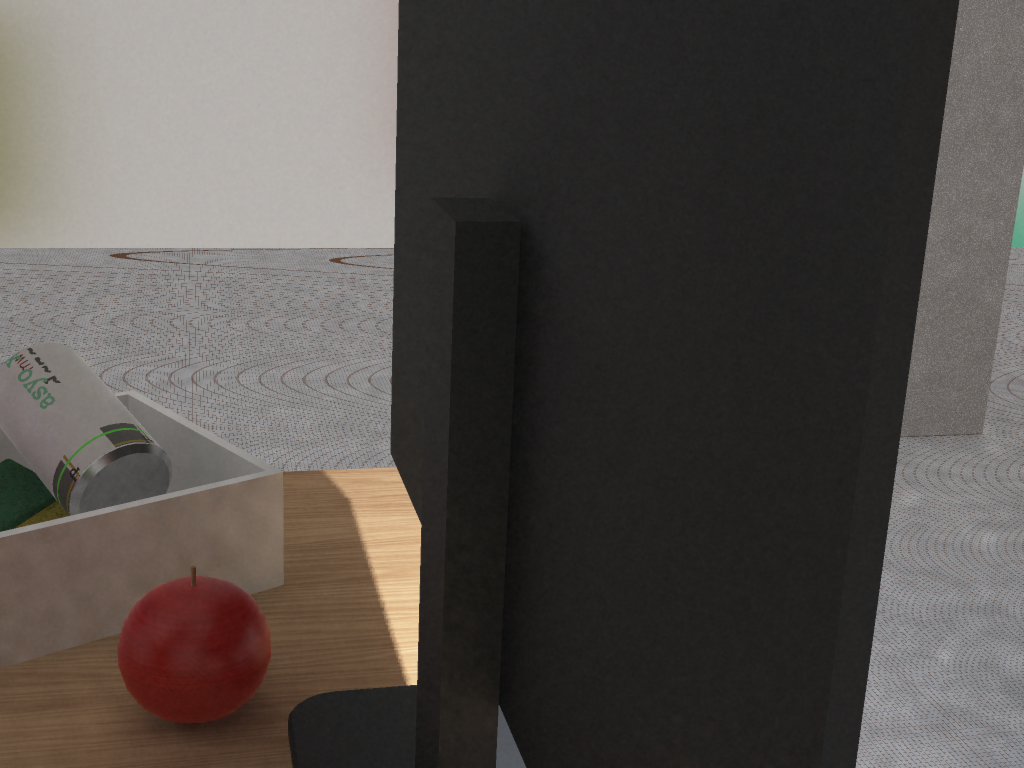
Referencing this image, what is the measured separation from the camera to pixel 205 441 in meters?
0.86

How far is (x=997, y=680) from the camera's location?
2.15 meters

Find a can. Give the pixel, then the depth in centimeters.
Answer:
(77,431), 78.2 centimeters

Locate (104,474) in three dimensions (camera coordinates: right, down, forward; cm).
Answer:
(-23.5, 5.2, 77.1)

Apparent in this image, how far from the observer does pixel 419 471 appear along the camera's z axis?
75.0 centimetres

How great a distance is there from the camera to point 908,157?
9.40 inches

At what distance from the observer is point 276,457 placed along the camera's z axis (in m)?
2.98

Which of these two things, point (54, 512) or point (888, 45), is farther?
point (54, 512)

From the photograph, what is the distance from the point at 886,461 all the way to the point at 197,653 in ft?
1.51

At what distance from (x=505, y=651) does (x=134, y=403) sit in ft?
1.56

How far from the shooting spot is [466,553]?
1.760ft

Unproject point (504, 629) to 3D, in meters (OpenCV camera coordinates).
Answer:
(-0.003, 0.102, 0.553)

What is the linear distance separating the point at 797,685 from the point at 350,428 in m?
2.94

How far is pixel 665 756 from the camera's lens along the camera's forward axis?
36.5 cm

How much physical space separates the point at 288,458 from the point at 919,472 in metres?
1.44

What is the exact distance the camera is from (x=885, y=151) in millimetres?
242

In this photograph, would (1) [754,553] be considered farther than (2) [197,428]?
No

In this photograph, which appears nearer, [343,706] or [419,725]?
[419,725]
